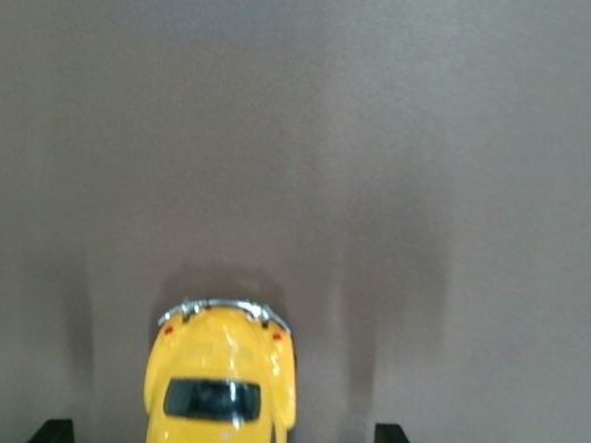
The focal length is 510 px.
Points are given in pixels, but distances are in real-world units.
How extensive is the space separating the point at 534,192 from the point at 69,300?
149 mm

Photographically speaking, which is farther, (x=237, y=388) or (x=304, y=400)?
(x=304, y=400)

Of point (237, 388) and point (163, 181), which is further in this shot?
point (163, 181)

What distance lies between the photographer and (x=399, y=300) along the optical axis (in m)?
0.161

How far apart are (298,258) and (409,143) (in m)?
0.049

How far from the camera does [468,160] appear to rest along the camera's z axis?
0.159 m

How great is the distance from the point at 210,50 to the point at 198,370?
9.4 cm

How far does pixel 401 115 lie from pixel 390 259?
4.4cm

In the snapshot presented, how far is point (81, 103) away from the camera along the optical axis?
0.156 m

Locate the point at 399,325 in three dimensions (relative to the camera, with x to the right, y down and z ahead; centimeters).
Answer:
(3.3, 3.3, 16.1)

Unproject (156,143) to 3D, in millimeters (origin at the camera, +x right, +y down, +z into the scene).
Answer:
(-43, -24, 157)

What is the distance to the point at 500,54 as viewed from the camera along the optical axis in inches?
6.21

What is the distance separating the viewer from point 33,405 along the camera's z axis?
16.1cm

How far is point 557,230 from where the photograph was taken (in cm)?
16.1

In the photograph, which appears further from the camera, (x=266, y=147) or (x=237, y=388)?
(x=266, y=147)

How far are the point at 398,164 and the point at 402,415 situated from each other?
80 millimetres

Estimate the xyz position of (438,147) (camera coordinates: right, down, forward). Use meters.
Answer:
(0.043, -0.022, 0.159)

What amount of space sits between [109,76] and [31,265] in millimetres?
65

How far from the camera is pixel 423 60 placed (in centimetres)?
15.7

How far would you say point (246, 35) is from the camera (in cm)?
15.6

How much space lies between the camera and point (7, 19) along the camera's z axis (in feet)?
0.506
